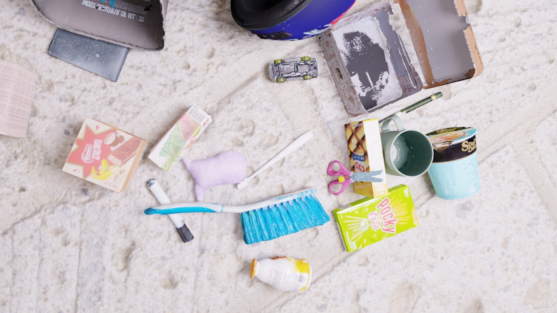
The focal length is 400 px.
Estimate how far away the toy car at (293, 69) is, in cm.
73.4
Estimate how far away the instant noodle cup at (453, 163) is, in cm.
76.5
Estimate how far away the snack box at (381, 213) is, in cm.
77.7
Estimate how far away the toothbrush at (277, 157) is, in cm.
74.2
